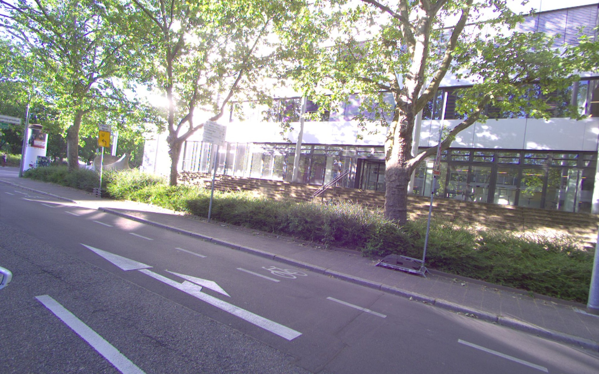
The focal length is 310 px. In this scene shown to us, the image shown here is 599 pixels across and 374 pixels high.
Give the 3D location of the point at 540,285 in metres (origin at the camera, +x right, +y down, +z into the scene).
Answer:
(4.98, 1.80, 6.40)

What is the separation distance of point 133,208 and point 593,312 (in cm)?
1407

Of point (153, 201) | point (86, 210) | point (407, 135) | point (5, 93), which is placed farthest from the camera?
point (5, 93)

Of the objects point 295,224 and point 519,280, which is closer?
point 519,280

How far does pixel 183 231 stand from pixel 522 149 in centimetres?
1812

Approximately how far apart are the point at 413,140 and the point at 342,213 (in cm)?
283

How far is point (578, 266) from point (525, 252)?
105 cm

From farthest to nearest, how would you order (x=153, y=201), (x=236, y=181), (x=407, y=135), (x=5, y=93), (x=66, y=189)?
1. (x=5, y=93)
2. (x=236, y=181)
3. (x=66, y=189)
4. (x=153, y=201)
5. (x=407, y=135)

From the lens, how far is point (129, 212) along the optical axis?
11.6 metres

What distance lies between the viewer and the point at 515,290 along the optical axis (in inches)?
258

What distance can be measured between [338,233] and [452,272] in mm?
3054

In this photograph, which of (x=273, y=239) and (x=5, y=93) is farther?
(x=5, y=93)

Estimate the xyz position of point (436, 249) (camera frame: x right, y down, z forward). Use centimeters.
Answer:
(337, 128, 764)

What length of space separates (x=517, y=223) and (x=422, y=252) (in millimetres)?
7797

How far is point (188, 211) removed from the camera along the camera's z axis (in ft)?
40.7

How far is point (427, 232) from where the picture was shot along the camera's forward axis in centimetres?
817

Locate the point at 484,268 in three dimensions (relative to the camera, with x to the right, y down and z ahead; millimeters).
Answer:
(4335, 1652, 7262)

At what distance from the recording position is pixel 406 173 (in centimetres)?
854

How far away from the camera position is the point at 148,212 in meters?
12.3

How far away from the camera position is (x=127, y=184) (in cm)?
1475

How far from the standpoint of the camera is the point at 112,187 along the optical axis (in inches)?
594

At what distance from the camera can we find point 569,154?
58.5 feet

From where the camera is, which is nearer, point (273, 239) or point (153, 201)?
point (273, 239)
